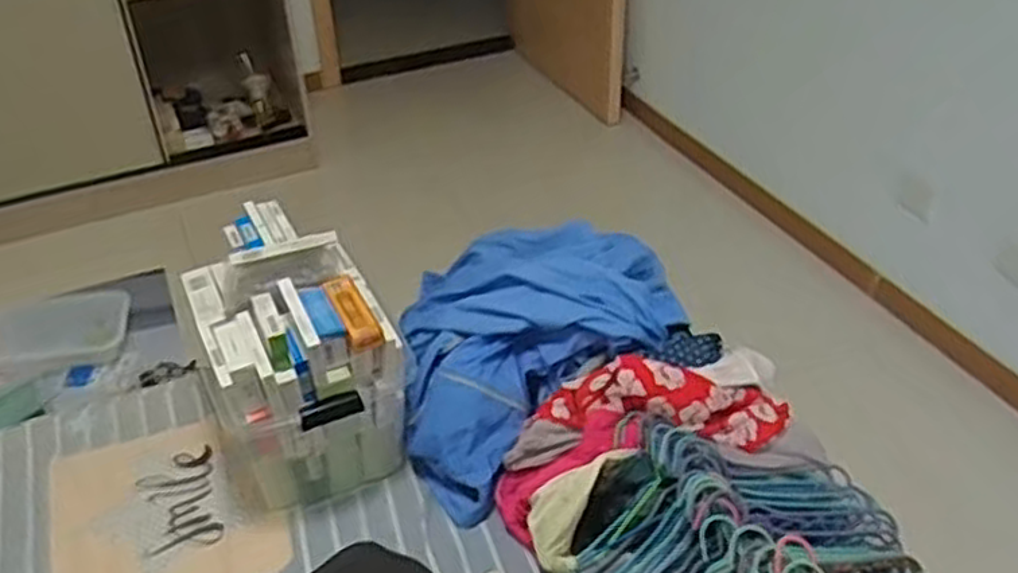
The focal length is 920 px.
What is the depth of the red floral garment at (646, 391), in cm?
134.7
